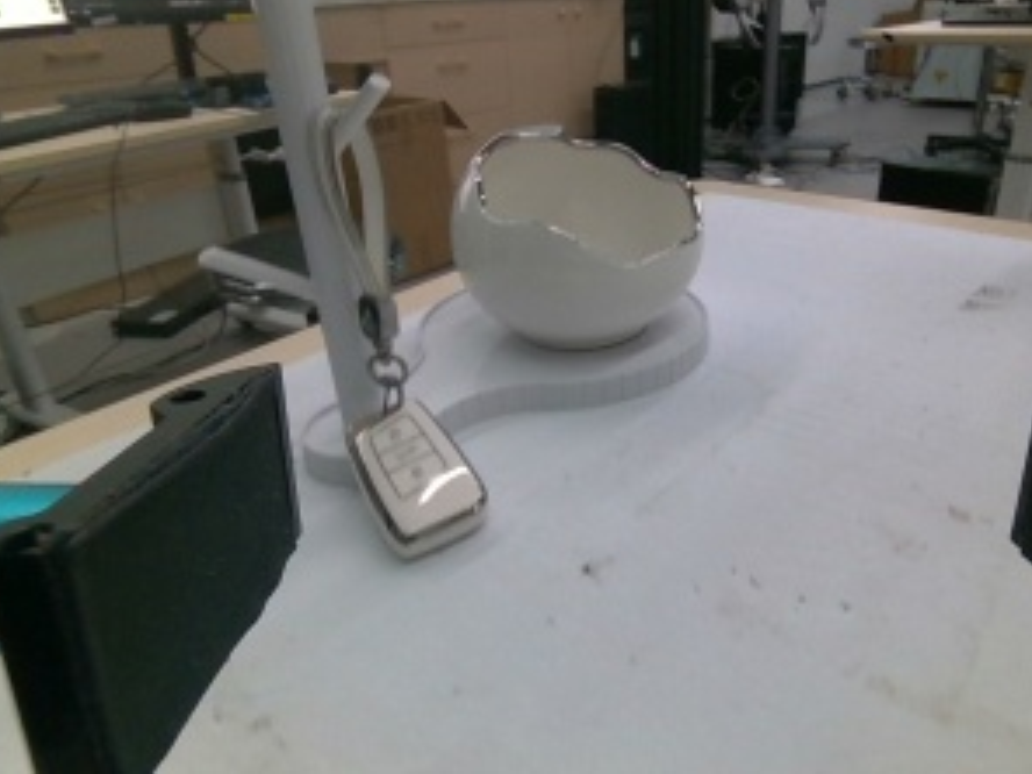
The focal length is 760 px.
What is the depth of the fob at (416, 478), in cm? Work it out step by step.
True size ≈ 3.9 cm
Opposite edges: (372, 501), (462, 456)
Size in the image = √((462 - 372)² + (501 - 456)²) = 101 px
Depth = focal length · true size / size in the image = 760 · 3.9 / 101 = 29.3 cm
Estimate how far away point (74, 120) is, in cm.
125.6
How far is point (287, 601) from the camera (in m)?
0.26
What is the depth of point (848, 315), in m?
0.47
